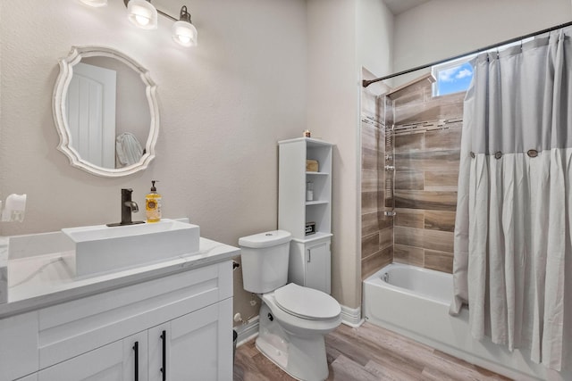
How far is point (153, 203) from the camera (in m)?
1.38
